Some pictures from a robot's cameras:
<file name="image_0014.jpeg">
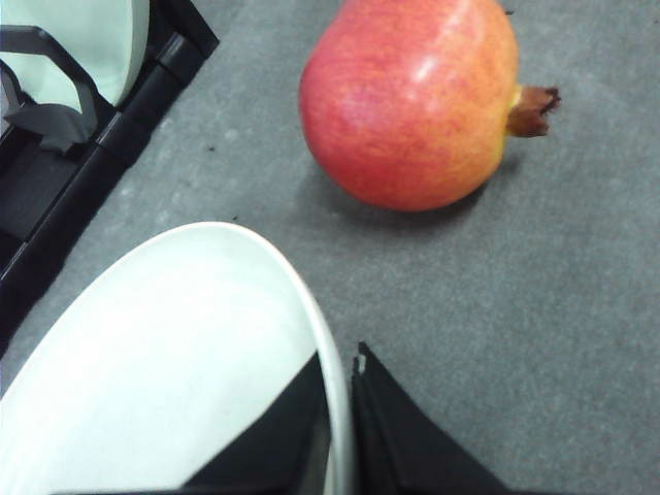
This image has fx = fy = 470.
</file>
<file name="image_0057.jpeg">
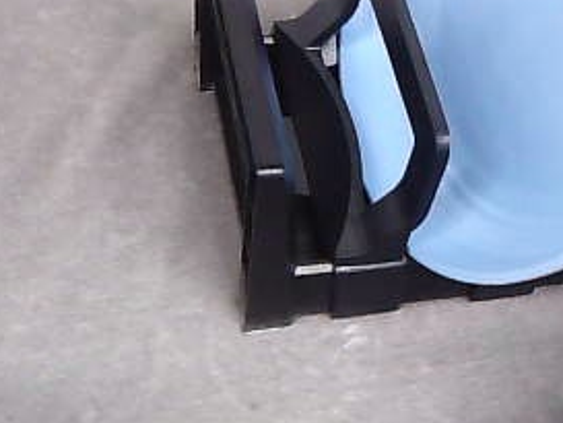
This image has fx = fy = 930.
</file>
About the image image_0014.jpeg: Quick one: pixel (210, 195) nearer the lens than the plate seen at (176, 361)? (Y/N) N.
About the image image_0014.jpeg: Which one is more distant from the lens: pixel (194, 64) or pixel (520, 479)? Pixel (194, 64).
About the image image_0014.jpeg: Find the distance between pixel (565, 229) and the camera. 17 centimetres.
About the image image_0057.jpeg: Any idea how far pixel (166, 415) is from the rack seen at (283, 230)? 7 centimetres.
